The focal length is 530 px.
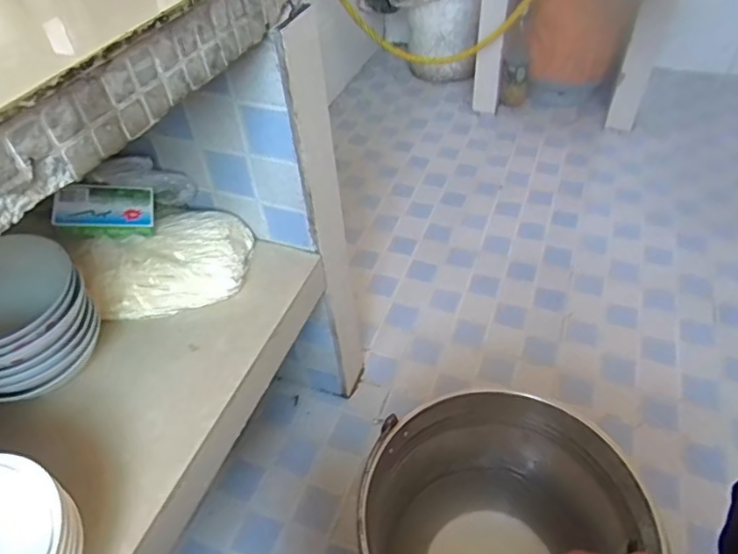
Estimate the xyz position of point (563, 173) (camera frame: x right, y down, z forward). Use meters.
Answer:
(0.549, -0.294, 1.488)

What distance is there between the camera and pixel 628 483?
61.4 centimetres

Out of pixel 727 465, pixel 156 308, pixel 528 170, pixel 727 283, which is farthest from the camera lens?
pixel 528 170

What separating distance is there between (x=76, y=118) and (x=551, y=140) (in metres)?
1.45

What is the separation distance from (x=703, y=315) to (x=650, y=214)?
0.36 metres

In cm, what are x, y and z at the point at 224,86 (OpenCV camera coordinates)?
(-16.8, -22.2, 61.4)

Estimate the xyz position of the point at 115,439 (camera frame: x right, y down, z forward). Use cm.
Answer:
(-27.1, 17.4, 56.3)

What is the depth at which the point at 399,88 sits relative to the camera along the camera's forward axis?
1879 millimetres

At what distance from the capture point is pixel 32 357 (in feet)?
1.73

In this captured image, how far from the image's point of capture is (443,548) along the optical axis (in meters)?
0.73

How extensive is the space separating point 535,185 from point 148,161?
1.06 metres

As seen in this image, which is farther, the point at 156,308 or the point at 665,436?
the point at 665,436

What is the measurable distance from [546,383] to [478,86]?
1045 mm

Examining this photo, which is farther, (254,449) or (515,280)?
(515,280)

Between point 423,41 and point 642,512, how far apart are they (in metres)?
1.60

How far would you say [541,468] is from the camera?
74.6 cm

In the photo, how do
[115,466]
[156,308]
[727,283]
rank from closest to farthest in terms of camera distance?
1. [115,466]
2. [156,308]
3. [727,283]

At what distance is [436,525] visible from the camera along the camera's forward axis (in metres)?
0.75

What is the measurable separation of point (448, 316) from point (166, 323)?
0.65 metres

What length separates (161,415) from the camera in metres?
0.58

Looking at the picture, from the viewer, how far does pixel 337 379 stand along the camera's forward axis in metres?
0.99

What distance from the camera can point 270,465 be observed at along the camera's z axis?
0.93 m

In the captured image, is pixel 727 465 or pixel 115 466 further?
pixel 727 465
